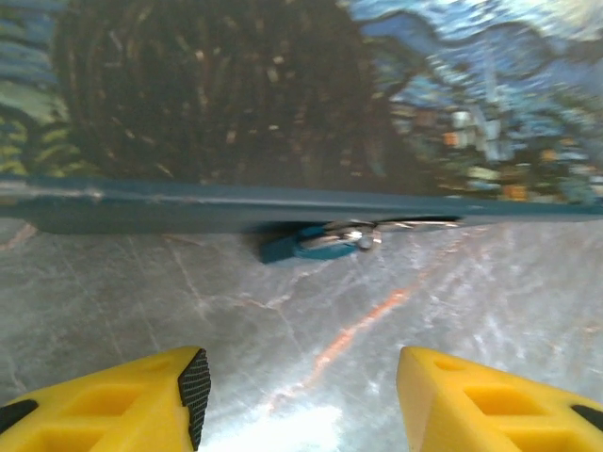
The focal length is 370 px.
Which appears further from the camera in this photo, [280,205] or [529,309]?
[529,309]

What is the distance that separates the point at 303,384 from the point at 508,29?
0.12 metres

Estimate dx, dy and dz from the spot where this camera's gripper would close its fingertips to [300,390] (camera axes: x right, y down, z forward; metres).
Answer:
(0.000, 0.025, 0.040)

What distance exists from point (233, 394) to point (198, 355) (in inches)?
1.74

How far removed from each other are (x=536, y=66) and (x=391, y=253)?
88 millimetres

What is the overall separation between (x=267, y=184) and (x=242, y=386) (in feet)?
0.31

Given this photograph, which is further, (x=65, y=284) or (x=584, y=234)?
(x=584, y=234)

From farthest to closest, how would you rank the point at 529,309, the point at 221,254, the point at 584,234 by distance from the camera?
the point at 584,234, the point at 529,309, the point at 221,254

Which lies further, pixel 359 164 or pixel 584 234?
pixel 584 234

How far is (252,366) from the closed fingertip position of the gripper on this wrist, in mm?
39

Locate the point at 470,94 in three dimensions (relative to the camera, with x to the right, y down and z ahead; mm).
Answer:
(37, -28, 77)

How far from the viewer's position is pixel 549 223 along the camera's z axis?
223 millimetres

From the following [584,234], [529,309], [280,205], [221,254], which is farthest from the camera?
[584,234]

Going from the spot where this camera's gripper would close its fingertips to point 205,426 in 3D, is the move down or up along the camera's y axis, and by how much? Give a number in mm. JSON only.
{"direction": "down", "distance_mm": 29}

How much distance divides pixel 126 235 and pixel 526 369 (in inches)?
8.22

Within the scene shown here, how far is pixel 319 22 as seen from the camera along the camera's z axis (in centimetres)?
6.1

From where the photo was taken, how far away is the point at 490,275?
0.19 m

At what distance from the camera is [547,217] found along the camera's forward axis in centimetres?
9.1

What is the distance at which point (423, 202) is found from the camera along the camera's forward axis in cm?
6.8

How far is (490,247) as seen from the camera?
0.19 m

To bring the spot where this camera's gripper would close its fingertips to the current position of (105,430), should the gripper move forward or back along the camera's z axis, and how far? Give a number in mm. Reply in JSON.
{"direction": "back", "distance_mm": 36}

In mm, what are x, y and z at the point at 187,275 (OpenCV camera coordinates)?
(-35, 16, 119)

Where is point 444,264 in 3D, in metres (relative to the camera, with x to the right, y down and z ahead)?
(0.070, 0.018, 0.176)

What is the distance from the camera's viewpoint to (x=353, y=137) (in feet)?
0.20

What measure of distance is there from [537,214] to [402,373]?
49mm

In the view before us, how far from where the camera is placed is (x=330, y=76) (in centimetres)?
6.0

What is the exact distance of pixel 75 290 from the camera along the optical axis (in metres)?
0.10
